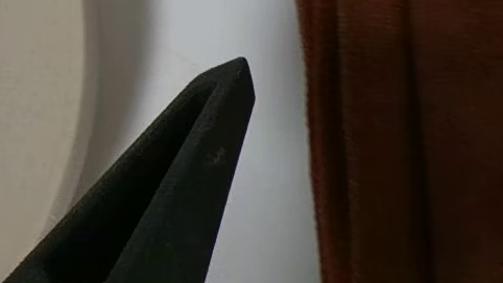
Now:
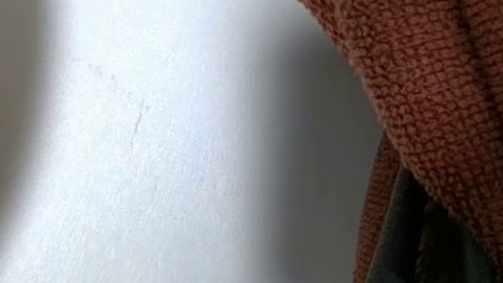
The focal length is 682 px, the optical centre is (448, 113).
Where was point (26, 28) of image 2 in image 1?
[137, 36]
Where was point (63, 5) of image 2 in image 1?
[163, 21]
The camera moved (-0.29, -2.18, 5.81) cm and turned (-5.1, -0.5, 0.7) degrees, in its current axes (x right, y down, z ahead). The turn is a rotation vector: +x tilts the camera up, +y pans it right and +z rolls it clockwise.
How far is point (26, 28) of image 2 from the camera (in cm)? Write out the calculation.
In image 1: (137, 36)
Lens distortion: small
Corrected for the turn = (137, 36) rotated by (5.1, 0.5, -0.7) degrees = (139, -22)
Parallax in x = 139 - 26 = 113 px
Pixels from centre = 139 - 448 = -309 px
Depth = (focal length * move right - pixels from centre * move ahead) / parallax = (682 * (-0.29) - (-309) * 5.81) / 113 = (-197.78 - (-1795.29)) / 113 = 1597.51 / 113 = 14.1 cm
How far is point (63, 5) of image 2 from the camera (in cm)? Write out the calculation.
In image 1: (163, 21)
Lens distortion: small
Corrected for the turn = (163, 21) rotated by (5.1, 0.5, -0.7) degrees = (164, -38)
Parallax in x = 164 - 63 = 101 px
Pixels from centre = 164 - 448 = -284 px
Depth = (focal length * move right - pixels from centre * move ahead) / parallax = (682 * (-0.29) - (-284) * 5.81) / 101 = (-197.78 - (-1650.04)) / 101 = 1452.26 / 101 = 14.4 cm
